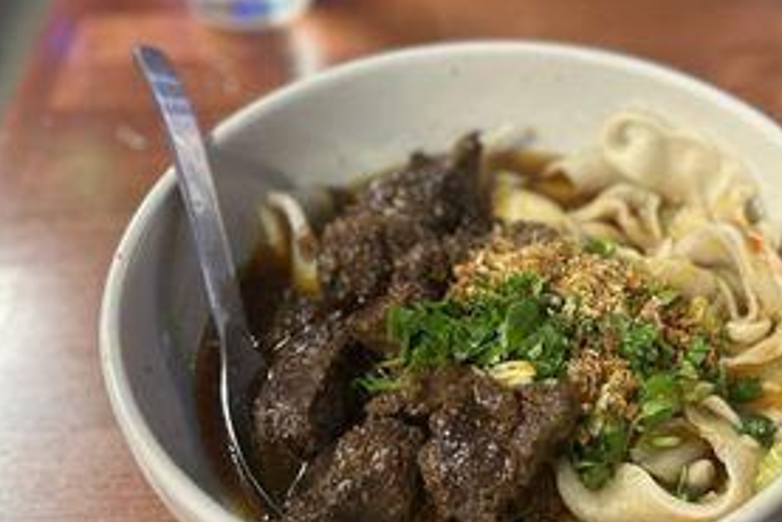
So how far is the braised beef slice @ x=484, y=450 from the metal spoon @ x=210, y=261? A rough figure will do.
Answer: A straight line from the braised beef slice @ x=484, y=450 to the metal spoon @ x=210, y=261 would be 96mm long.
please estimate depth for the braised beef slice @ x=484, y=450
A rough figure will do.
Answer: From the lens, the braised beef slice @ x=484, y=450 is about 398mm away.
